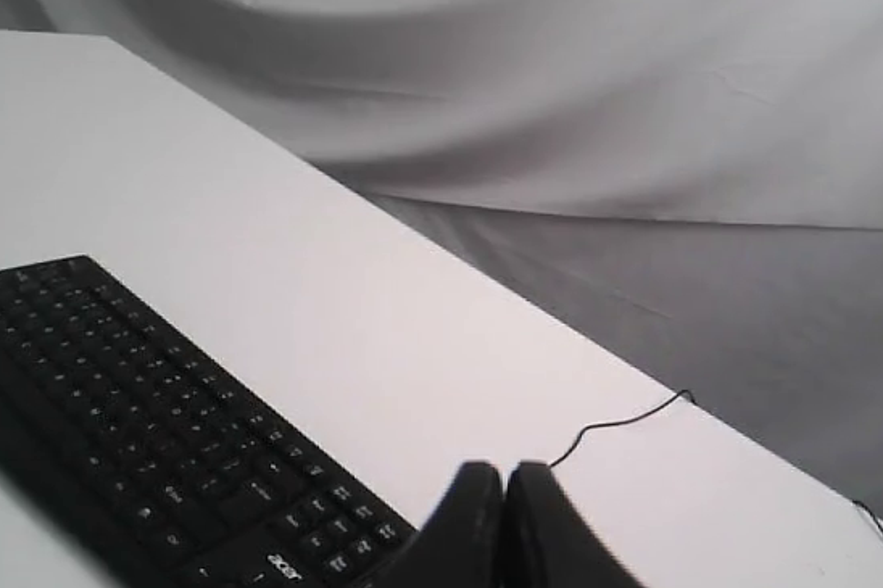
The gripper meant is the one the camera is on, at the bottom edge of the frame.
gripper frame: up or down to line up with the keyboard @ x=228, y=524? down
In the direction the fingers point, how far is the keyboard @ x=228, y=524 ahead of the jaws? 0.271 m
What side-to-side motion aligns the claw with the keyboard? left by 0.143 m
